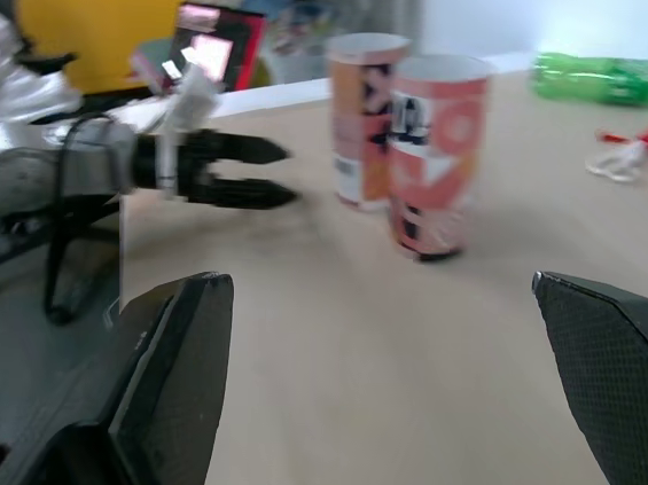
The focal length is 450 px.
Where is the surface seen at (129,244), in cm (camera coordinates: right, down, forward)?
(-17.4, 0.2, 40.7)

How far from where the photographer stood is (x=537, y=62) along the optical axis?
670mm

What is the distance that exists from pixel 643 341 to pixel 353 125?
0.350 metres

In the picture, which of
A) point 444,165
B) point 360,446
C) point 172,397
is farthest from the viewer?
point 444,165

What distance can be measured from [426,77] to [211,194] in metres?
0.216

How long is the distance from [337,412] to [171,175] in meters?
0.252

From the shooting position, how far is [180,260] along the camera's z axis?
0.385 meters

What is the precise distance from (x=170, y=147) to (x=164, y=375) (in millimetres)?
366

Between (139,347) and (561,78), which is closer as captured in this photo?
(139,347)

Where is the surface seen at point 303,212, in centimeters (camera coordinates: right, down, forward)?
(-1.9, -2.8, 43.2)

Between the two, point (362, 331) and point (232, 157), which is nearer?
point (362, 331)

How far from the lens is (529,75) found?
762 mm

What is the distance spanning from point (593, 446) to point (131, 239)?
1.335 feet

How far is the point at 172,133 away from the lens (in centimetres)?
39.3

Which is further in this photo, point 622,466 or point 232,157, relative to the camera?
point 232,157

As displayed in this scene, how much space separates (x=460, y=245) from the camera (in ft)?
1.233

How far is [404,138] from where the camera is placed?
1.071ft

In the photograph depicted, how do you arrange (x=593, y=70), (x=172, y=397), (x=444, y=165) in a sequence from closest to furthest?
1. (x=172, y=397)
2. (x=444, y=165)
3. (x=593, y=70)

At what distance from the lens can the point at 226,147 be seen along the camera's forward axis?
41.9 centimetres

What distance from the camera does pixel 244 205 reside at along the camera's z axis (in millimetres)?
432

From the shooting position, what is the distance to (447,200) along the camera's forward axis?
0.338 meters

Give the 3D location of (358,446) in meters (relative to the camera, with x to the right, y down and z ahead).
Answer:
(0.019, 0.113, 0.244)
